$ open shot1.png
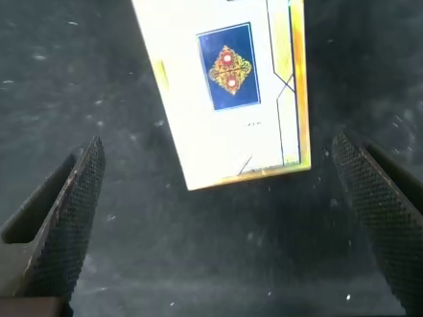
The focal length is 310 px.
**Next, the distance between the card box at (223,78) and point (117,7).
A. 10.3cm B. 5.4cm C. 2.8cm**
B.

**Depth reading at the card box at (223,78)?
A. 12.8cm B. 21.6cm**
A.

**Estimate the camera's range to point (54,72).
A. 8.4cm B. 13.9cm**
B.

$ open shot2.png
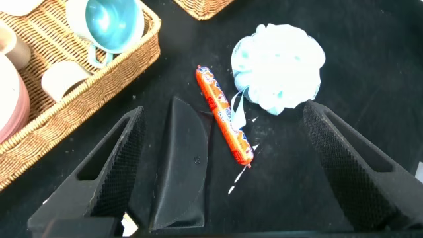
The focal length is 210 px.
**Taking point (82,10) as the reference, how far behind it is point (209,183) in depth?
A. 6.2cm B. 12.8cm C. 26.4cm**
A.

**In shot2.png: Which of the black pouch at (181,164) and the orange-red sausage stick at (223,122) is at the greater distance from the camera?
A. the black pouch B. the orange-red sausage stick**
B.

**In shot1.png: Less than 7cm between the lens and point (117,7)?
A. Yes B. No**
B.

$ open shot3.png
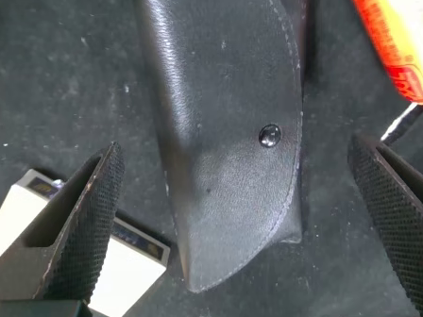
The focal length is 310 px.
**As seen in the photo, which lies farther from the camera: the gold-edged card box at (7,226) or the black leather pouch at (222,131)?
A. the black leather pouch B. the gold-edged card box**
B.

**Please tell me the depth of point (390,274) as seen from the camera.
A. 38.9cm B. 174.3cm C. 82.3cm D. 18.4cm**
D.

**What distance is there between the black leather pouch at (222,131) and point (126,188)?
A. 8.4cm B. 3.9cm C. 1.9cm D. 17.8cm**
A.

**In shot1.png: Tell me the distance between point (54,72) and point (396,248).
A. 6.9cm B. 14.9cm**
B.

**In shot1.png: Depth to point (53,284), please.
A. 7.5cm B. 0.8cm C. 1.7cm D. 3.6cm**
A.

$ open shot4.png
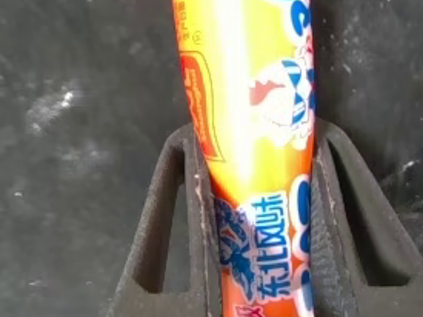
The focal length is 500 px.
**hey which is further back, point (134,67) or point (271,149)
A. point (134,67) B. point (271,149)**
A.

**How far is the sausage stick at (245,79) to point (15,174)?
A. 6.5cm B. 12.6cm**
A.

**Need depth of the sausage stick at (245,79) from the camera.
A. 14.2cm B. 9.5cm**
B.

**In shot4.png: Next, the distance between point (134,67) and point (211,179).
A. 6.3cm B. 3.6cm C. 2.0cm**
B.

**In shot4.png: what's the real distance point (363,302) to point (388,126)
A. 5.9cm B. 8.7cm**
A.

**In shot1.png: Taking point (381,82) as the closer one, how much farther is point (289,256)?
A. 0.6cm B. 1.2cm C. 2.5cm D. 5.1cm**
D.

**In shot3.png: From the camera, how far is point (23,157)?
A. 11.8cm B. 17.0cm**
B.

